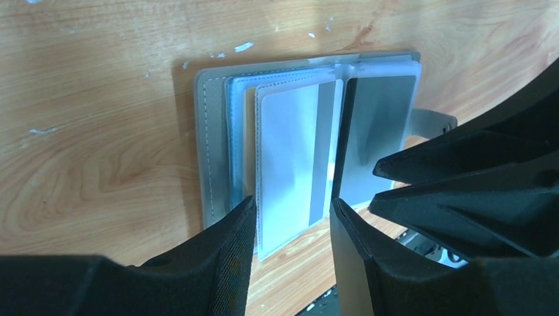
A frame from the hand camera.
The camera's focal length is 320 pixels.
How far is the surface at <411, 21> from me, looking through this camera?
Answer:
19.5 centimeters
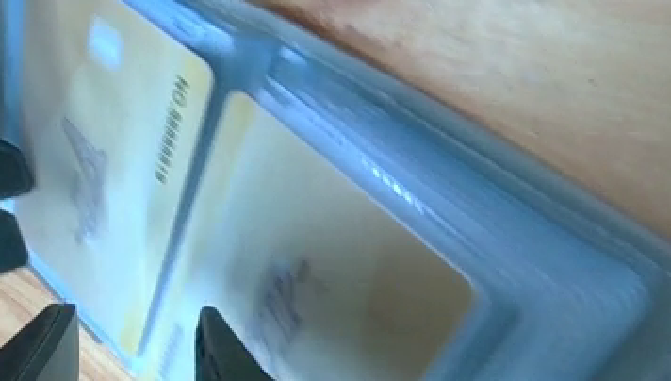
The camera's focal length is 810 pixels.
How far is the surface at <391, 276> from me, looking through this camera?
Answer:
13.5 centimeters
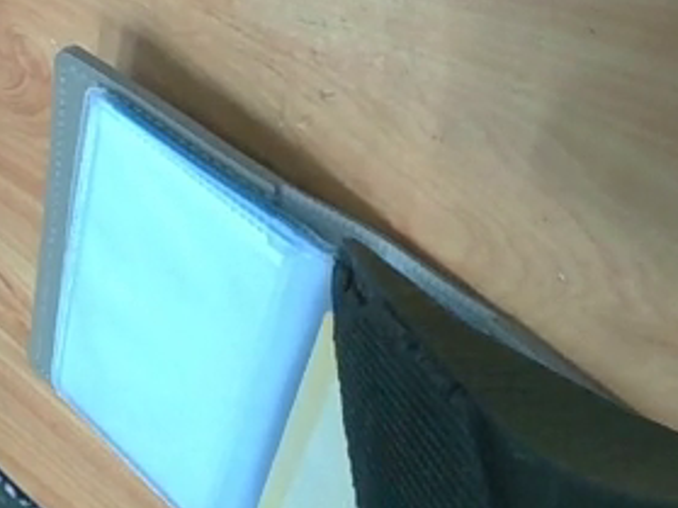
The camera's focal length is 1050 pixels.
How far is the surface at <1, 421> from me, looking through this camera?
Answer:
34.2 centimeters
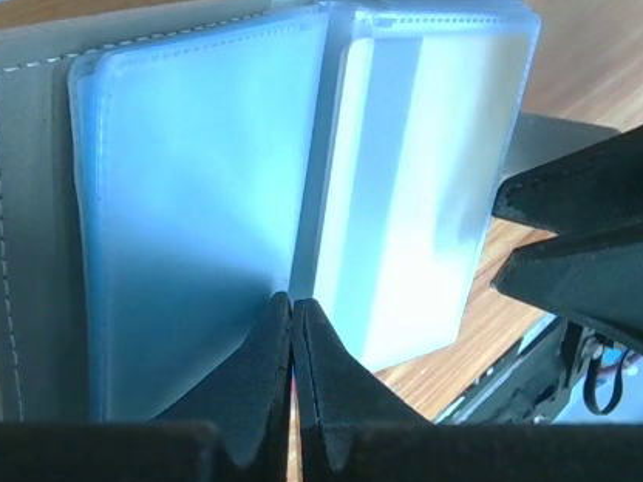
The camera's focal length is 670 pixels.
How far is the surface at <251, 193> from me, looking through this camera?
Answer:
12.5 centimeters
